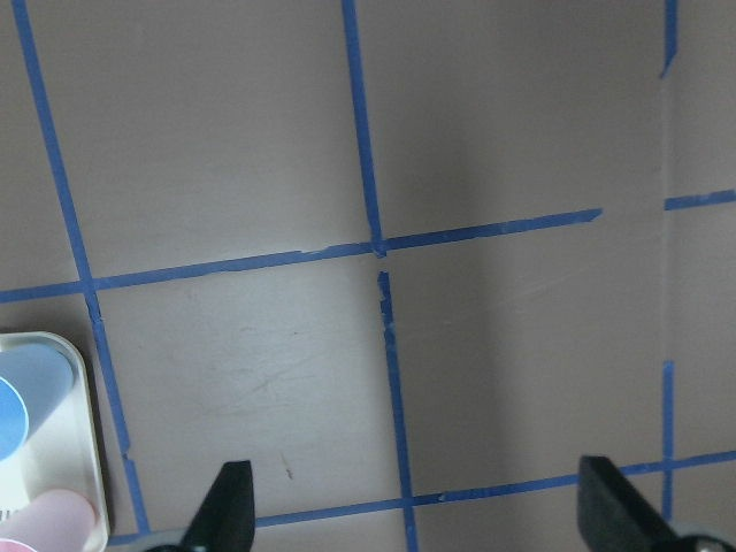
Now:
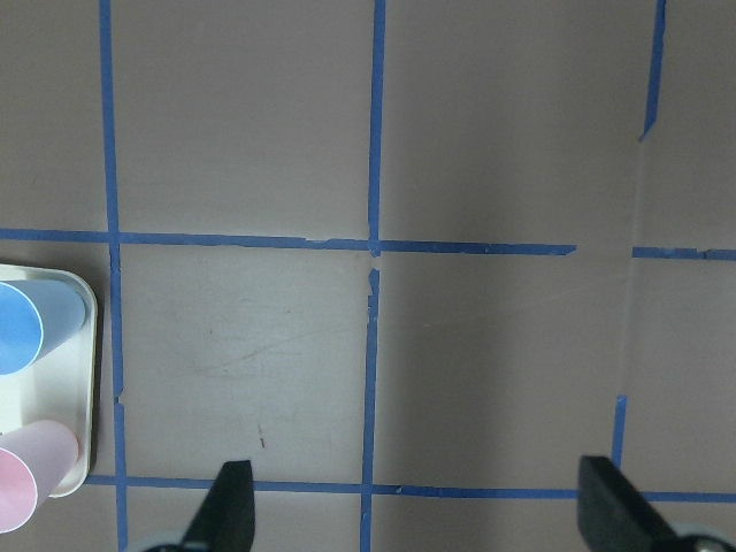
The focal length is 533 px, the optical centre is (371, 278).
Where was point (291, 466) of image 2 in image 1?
[326, 493]
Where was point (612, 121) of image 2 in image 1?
[624, 63]
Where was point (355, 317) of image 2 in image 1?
[370, 327]
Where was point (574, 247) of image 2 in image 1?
[599, 211]
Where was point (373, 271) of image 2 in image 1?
[381, 275]
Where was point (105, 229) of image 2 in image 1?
[76, 278]
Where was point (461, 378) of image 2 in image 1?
[494, 373]
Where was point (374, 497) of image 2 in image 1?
[416, 509]
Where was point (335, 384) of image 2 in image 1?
[359, 401]
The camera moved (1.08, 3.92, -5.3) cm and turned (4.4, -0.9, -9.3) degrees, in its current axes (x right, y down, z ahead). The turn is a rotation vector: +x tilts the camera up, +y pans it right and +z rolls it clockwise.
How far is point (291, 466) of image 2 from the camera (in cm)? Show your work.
Match in image 1: (326, 493)
Lens distortion: small
Without the rotation = (326, 493) rotated by (-4.4, 0.9, 9.3) degrees = (294, 532)
Parallax in y = 532 − 466 = 66 px
Pixels from centre = 532 − 278 = 254 px
Depth = (focal length × move down − pixels from centre × move ahead) / parallax = (533 × 3.92 − 254 × (-5.3)) / 66 = (2089.36 − (-1346.2)) / 66 = 3435.56 / 66 = 52.1 cm
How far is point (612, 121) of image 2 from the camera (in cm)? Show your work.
Match in image 1: (624, 63)
Lens distortion: small
Without the rotation = (624, 63) rotated by (-4.4, 0.9, 9.3) degrees = (656, 151)
Parallax in x = 656 − 612 = 44 px
Pixels from centre = 656 − 371 = 285 px
Depth = (focal length × move right − pixels from centre × move ahead) / parallax = (533 × 1.08 − 285 × (-5.3)) / 44 = (575.64 − (-1510.5)) / 44 = 2086.14 / 44 = 47.4 cm
